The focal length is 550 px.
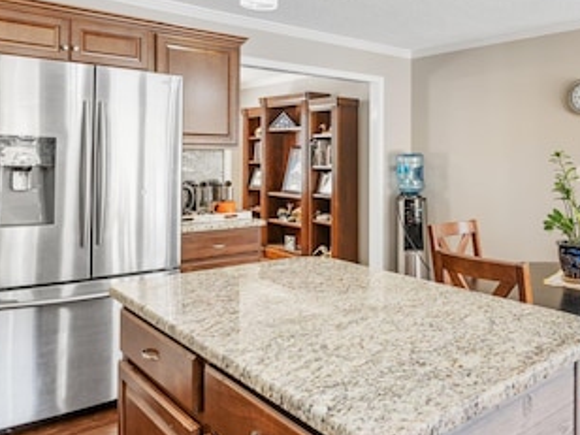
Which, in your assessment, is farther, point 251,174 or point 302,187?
point 251,174

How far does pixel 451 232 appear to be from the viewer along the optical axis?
2.90m

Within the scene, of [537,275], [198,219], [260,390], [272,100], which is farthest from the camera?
[272,100]

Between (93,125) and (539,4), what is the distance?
9.52 ft

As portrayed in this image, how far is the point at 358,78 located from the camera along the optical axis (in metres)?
4.89

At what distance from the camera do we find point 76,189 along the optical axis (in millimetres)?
3061

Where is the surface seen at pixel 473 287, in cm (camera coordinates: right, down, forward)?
(81, 31, 235)

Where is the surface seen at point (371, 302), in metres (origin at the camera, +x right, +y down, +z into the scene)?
(0.24, 0.24, 1.60)

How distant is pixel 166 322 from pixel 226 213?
8.85 ft

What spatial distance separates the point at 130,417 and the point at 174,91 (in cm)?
201

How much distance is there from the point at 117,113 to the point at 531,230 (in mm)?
3194

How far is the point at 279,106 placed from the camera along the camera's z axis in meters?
6.18

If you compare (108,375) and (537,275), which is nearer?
(537,275)

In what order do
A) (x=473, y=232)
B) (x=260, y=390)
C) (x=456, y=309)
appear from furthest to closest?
(x=473, y=232) → (x=456, y=309) → (x=260, y=390)

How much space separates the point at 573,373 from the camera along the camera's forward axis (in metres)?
1.20

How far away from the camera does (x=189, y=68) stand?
11.7ft

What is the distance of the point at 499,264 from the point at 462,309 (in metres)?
0.45

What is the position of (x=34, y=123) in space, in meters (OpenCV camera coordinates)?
(-1.21, -0.48, 2.93)

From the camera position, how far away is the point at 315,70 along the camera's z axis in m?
4.60

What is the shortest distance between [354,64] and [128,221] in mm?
2586

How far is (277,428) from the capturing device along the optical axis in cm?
106

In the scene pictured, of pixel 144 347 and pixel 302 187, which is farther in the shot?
pixel 302 187

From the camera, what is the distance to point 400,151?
5.25 metres
